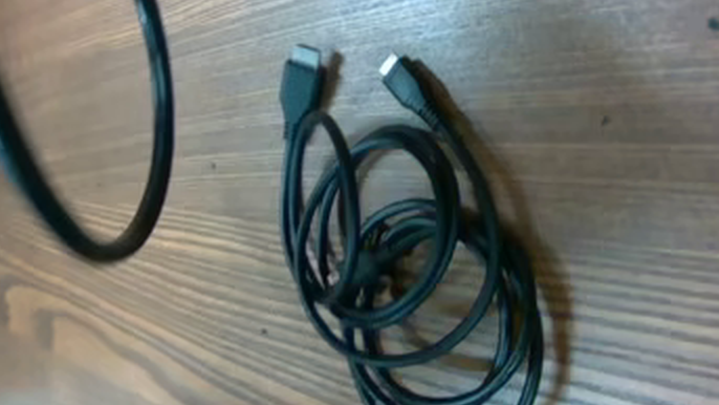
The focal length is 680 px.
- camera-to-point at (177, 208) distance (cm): 46.2
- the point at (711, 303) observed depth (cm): 23.2
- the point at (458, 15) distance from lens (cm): 29.4
